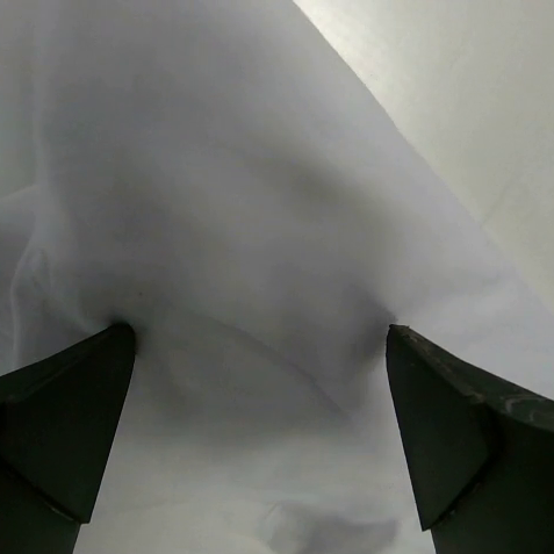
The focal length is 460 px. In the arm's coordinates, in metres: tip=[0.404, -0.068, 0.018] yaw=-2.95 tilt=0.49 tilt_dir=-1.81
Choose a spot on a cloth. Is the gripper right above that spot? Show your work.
Cloth: pixel (259, 232)
Spot straight below the gripper: (256, 332)
Offset right in the picture ≈ 0.001 m
Offset up in the picture ≈ 0.033 m
Picture right, in the arm's axes = (cos(yaw), sin(yaw)) = (cos(-2.95), sin(-2.95)) = (-0.982, -0.190)
Picture up, in the arm's axes = (-sin(yaw), cos(yaw)) = (0.190, -0.982)
Move = offset right × picture right + offset up × picture up = 0.001 × (-0.982, -0.190) + 0.033 × (0.190, -0.982) = (0.005, -0.033) m
Goal = tip + move = (0.404, -0.068) + (0.005, -0.033) = (0.409, -0.101) m
Length of the move = √(0.005² + (-0.033)²) = 0.033 m
Lined up (within 0.02 m)? 0.033 ≥ 0.02, so no
